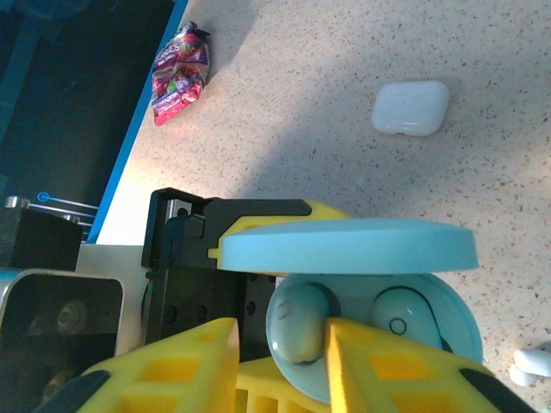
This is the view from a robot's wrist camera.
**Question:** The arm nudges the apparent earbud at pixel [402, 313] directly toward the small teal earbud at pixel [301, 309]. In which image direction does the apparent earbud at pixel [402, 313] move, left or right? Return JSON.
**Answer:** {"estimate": "left"}

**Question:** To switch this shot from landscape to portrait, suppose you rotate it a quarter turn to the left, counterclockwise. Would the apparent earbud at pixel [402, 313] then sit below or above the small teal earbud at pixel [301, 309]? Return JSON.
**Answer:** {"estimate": "above"}

